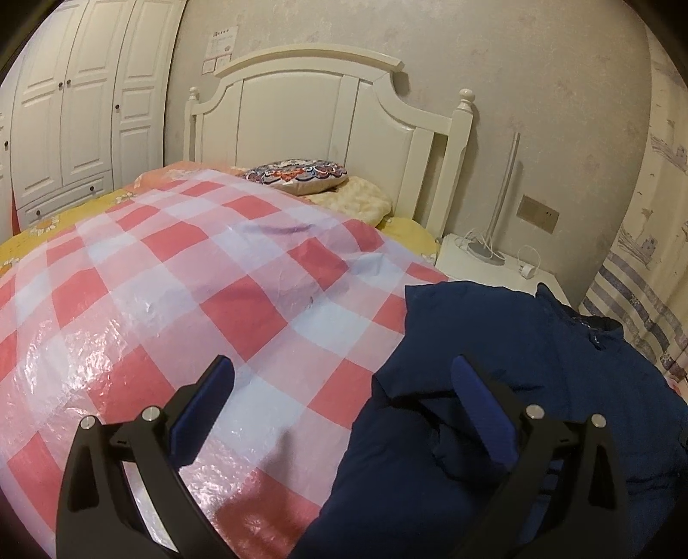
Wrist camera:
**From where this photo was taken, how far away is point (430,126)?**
About 76.9 centimeters.

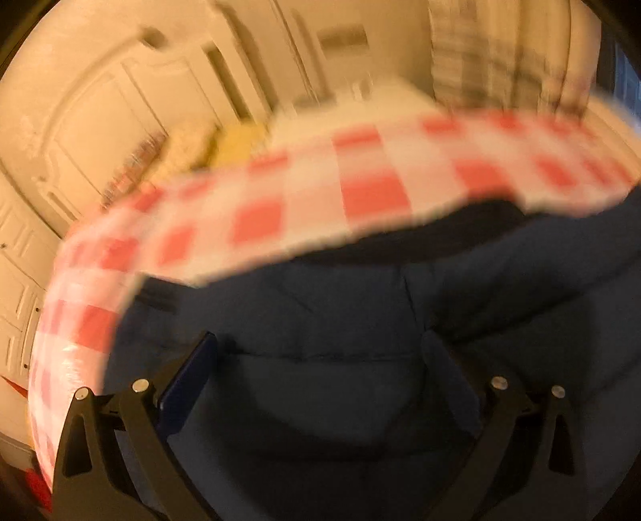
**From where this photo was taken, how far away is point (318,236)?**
About 20.3 centimeters.

